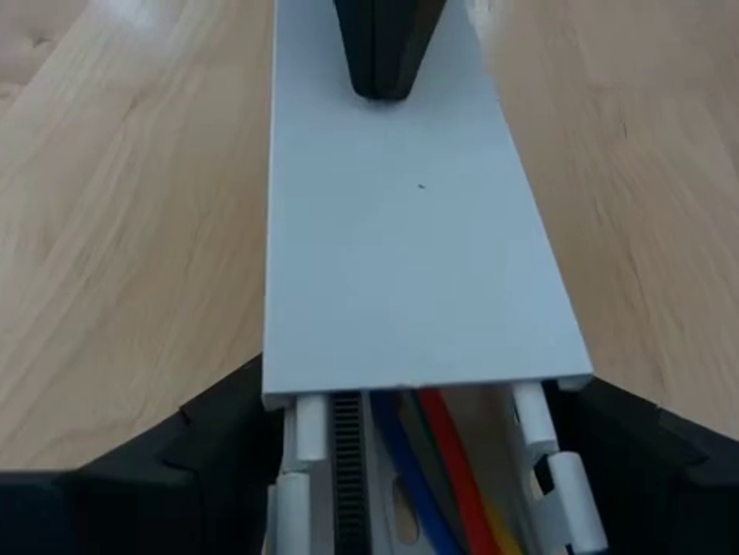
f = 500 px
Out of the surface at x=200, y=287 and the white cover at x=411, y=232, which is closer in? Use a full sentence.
Of the surface at x=200, y=287 and the white cover at x=411, y=232, the shallower in depth is the white cover at x=411, y=232.
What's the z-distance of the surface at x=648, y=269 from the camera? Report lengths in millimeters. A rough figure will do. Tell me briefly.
The depth of the surface at x=648, y=269 is 149 millimeters.
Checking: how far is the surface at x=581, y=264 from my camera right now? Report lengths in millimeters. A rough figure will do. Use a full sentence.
The range from the camera to the surface at x=581, y=264 is 149 millimeters.
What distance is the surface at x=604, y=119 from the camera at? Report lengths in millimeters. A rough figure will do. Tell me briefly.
The camera depth at the surface at x=604, y=119 is 187 millimeters.
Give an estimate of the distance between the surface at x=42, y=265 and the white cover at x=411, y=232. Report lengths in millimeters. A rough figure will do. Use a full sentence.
The Euclidean distance from the surface at x=42, y=265 to the white cover at x=411, y=232 measures 117 millimeters.
